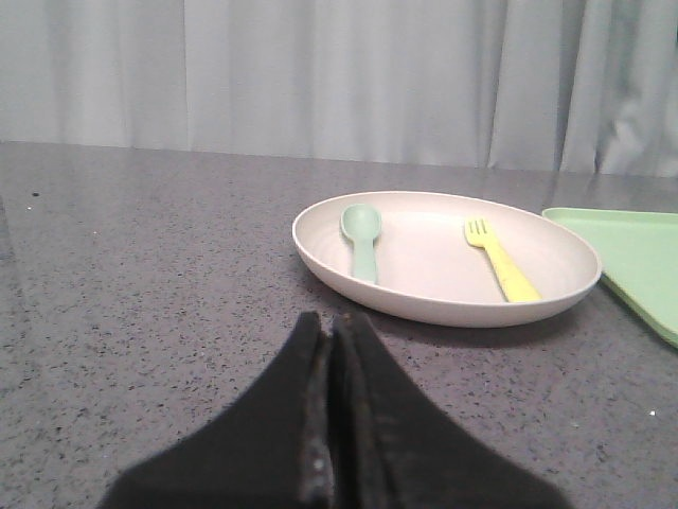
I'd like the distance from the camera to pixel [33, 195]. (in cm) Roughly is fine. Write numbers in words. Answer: fifty-three centimetres
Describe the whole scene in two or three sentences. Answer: A pale pink, shallow round dish holding a light green spoon and a yellow fork sits on a dark speckled surface. Part of a green tray or board shows at the right edge, and a pale curtain hangs in the background. The dark fingers of a gripper reach in from the bottom of the photo.
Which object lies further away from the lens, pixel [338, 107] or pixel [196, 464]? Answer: pixel [338, 107]
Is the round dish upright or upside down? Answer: Upright
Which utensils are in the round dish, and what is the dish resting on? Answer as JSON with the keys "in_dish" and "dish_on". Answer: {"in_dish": ["green spoon", "yellow fork"], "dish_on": "dark speckled surface"}
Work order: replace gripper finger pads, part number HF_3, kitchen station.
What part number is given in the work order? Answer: HF_3
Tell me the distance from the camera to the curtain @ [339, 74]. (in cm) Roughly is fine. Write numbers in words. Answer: seventy-three centimetres
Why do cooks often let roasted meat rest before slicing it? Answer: Resting helps the meat hold on to more of its juices when it is cut.
